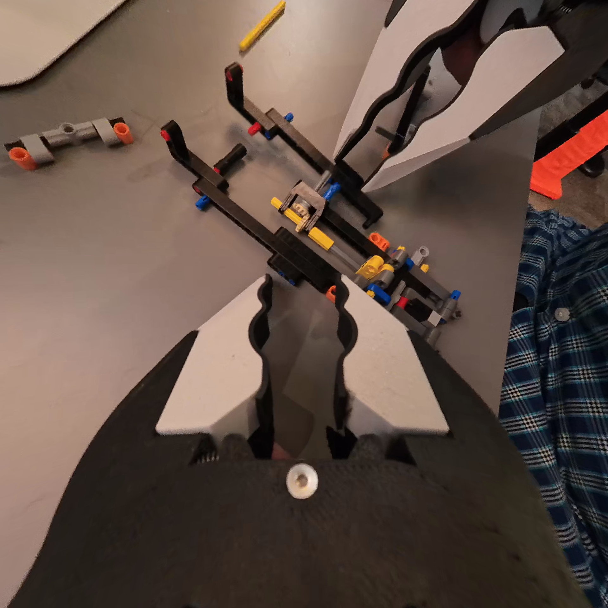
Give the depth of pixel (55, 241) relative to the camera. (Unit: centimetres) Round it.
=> 13
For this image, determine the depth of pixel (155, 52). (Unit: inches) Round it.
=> 7
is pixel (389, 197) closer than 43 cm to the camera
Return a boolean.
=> True
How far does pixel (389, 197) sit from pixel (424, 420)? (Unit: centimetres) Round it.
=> 17
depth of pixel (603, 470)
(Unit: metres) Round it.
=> 0.15
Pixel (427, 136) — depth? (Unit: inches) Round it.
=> 5
